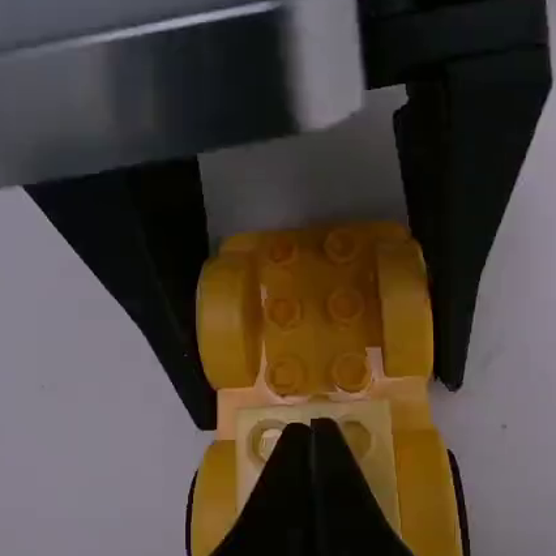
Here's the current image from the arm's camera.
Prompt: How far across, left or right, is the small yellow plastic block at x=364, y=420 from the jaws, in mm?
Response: Right: 10 mm

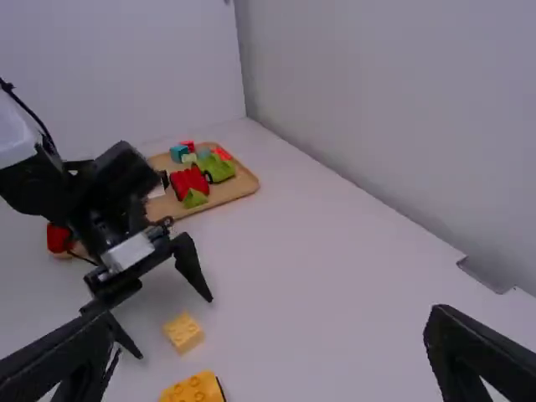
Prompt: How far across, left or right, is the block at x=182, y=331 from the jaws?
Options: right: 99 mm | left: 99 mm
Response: left: 99 mm

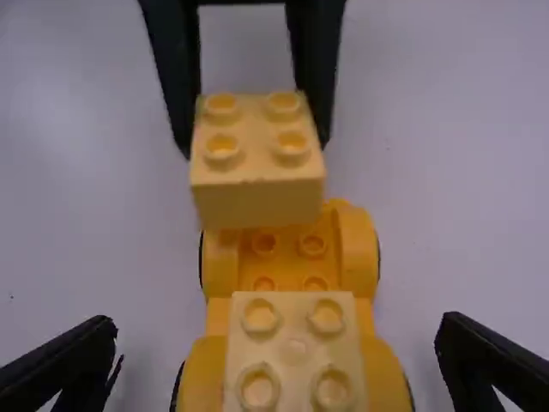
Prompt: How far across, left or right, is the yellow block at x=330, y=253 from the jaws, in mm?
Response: Right: 18 mm

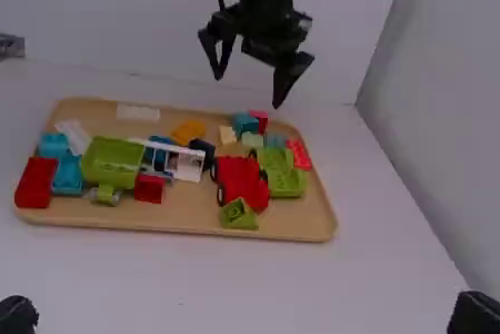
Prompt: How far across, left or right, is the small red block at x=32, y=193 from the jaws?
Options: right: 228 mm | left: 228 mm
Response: left: 228 mm

